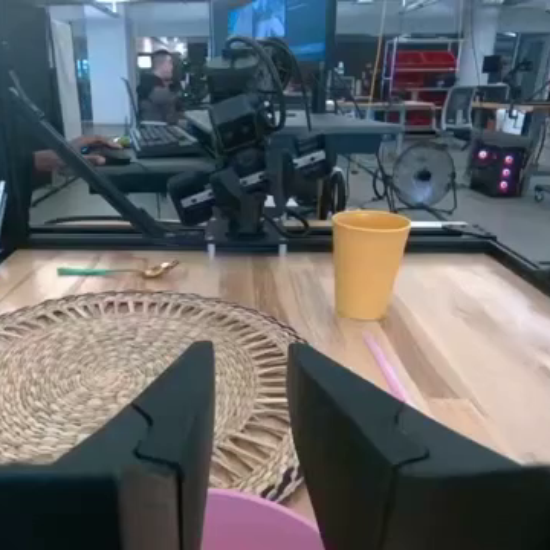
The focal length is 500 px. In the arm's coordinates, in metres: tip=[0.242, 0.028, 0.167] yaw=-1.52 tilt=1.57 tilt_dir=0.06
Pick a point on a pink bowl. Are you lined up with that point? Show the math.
Pink bowl: pixel (249, 524)
Where the gripper would land if lowered vertically: below the image
Gap right in the image ≈ 0.010 m
Gap up in the image ≈ 0.068 m
Image right, in the arm's axes = (cos(yaw), sin(yaw)) = (cos(-1.52), sin(-1.52)) = (0.051, -0.999)
Image up, in the arm's axes = (-sin(yaw), cos(yaw)) = (0.999, 0.051)
Move = gap right * image right + gap up * image up = 0.010 * (0.051, -0.999) + 0.068 * (0.999, 0.051) = (0.068, -0.007) m
Target = tip + move = (0.242, 0.028) + (0.068, -0.007) = (0.310, 0.021) m
Distance to move = sqrt(0.068^2 + (-0.007)^2) = 0.068 m
Lined up (within 0.02 m)? 0.068 >= 0.02, so no
